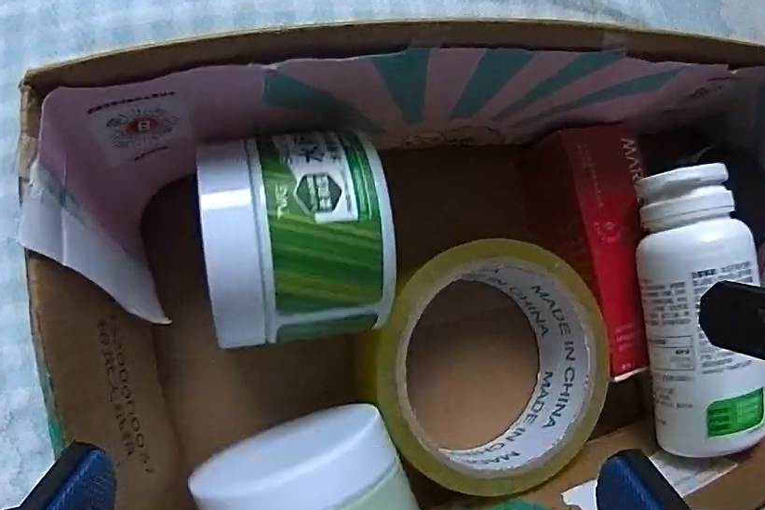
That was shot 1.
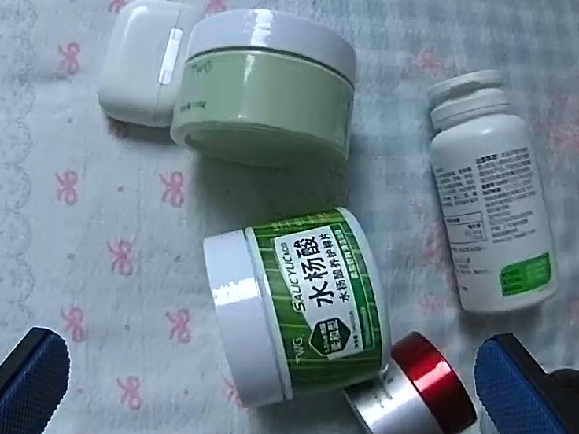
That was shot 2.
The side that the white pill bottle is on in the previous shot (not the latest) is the right.
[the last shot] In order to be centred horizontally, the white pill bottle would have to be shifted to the left.
